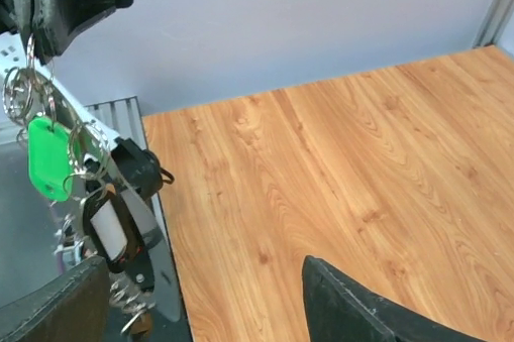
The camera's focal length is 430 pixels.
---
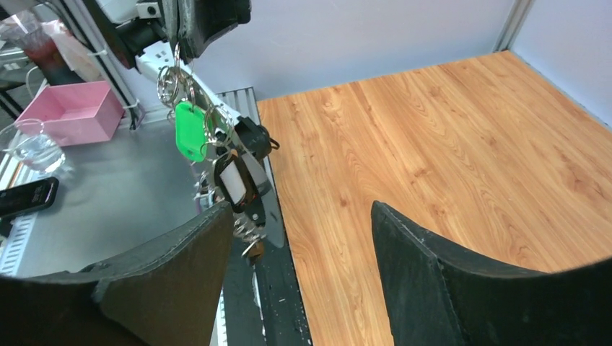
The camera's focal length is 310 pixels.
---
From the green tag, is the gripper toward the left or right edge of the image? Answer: right
